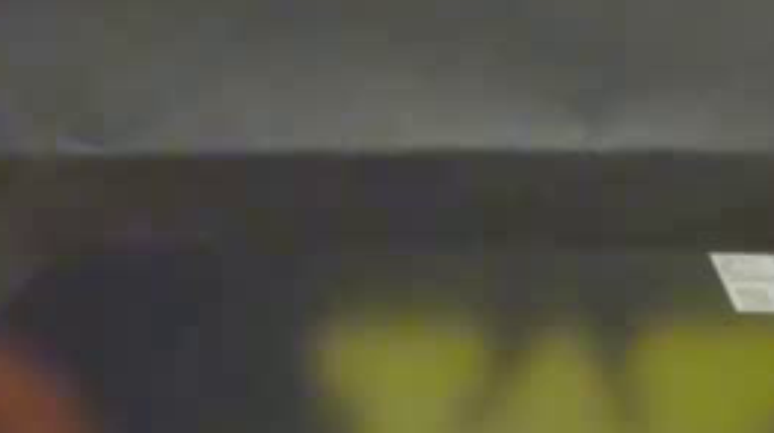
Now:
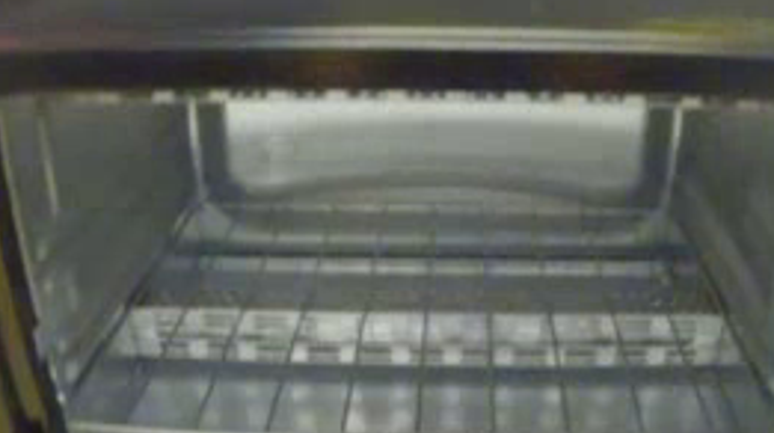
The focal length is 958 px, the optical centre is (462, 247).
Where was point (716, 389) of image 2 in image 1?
out of view
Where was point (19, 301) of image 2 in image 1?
out of view
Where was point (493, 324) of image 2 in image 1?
out of view
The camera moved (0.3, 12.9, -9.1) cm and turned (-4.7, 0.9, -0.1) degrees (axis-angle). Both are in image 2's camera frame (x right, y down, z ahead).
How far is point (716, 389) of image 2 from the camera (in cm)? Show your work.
In image 1: out of view, so can't triangulate
Depth by eye ≈ 34.6 cm
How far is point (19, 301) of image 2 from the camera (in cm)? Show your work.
In image 1: out of view, so can't triangulate
Depth by eye ≈ 26.9 cm
